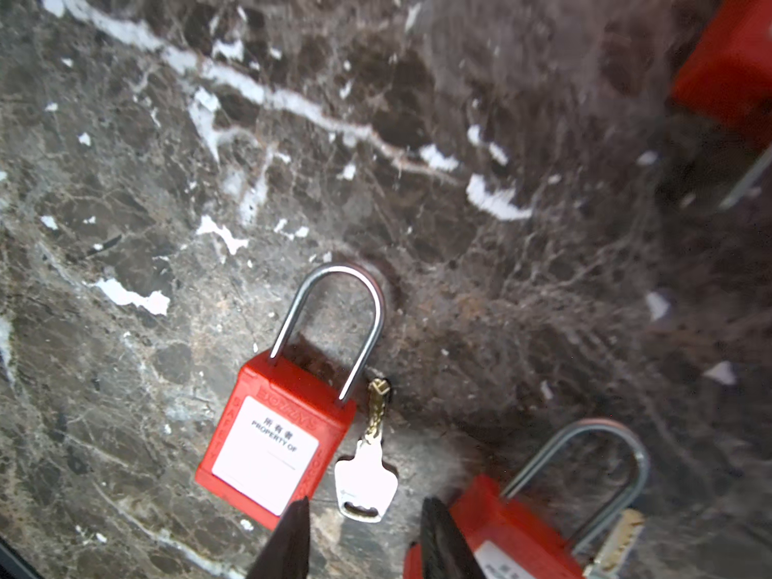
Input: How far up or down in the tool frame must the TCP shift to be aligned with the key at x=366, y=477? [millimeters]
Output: Move the gripper 21 mm down.
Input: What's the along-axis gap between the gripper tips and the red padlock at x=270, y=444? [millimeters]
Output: About 22 mm along the axis.
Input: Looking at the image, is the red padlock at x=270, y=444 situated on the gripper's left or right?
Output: Left, no doubt.
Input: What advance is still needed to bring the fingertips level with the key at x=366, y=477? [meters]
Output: Something like 0.030 m.
